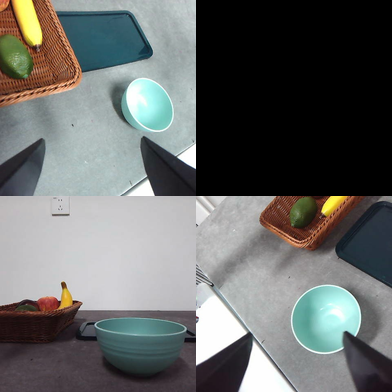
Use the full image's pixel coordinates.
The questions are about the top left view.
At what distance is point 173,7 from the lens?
716 mm

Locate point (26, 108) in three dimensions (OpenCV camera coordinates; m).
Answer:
(-0.130, 0.019, 0.337)

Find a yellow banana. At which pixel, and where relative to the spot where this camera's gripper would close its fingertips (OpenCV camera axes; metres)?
(27,21), offset (-0.133, -0.176, 0.229)

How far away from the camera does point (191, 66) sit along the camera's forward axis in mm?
612

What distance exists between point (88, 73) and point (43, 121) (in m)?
0.156

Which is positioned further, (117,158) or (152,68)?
(152,68)

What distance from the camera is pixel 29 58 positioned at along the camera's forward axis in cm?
31.3

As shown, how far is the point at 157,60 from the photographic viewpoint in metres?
0.552

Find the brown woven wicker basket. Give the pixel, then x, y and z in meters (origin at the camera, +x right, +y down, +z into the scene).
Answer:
[58, 78], at (-0.079, -0.040, 0.368)

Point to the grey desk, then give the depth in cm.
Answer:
[82, 135], 36.3 cm

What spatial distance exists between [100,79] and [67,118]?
5.04 inches

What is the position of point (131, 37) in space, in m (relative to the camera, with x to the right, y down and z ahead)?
(0.096, -0.177, 0.540)

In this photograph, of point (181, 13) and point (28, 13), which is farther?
point (181, 13)

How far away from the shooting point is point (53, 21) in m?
0.366

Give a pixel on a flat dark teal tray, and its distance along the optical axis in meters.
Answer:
[103,37], 0.491 meters

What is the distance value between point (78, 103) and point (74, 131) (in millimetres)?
60

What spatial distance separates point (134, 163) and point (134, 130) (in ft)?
0.241

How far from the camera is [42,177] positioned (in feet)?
1.001

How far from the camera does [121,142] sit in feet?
1.295

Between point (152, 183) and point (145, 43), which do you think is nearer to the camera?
point (152, 183)

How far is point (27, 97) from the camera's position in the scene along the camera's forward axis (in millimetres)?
282
